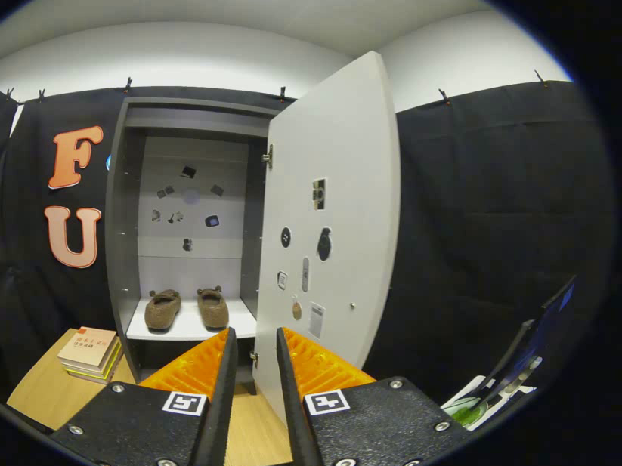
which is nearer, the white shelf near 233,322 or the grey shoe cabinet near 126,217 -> the grey shoe cabinet
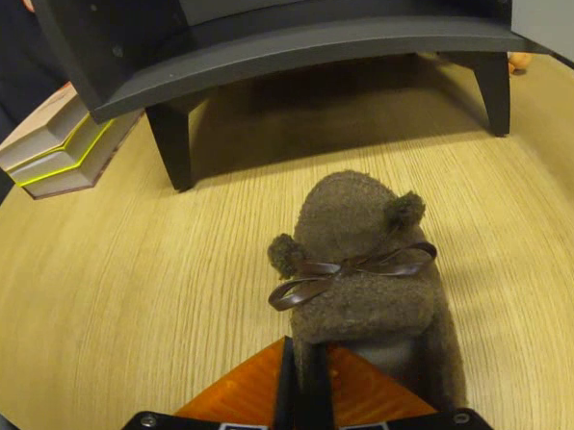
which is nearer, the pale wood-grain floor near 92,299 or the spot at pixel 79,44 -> the spot at pixel 79,44
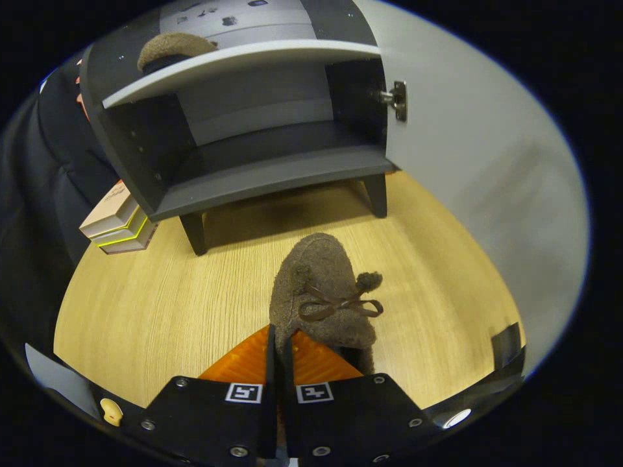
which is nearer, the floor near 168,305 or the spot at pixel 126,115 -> the spot at pixel 126,115
